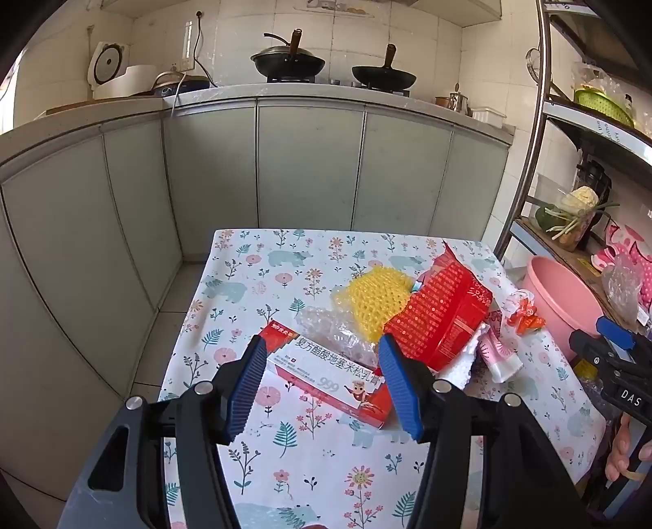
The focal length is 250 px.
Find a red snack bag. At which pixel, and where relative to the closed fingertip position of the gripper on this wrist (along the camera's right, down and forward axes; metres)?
(440, 318), offset (0.090, -0.003, 0.047)

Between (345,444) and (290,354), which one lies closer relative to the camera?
(345,444)

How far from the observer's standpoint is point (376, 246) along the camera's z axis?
0.406m

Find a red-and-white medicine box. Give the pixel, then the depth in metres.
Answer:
(326, 377), 0.196 metres

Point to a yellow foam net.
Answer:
[377,301]

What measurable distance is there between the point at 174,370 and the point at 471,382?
0.302 m

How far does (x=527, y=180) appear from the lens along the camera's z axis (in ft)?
1.658

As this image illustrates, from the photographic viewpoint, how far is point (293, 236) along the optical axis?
1.311 feet

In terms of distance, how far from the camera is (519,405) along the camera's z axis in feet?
0.184

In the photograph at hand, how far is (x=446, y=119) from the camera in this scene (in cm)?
79.5

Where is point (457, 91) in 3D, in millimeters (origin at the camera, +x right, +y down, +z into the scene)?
(763, -1063, 991)

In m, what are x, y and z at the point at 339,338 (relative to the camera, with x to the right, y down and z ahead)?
(0.013, 0.055, 0.221)

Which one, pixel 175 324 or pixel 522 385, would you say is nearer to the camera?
pixel 522 385

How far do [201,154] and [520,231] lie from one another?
3.642 feet

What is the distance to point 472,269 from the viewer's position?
1.275 feet

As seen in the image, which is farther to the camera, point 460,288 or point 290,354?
point 290,354

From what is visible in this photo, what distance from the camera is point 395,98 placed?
2.422 ft

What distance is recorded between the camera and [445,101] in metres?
1.032

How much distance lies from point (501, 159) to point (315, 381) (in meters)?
1.320

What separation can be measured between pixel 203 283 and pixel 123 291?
525mm
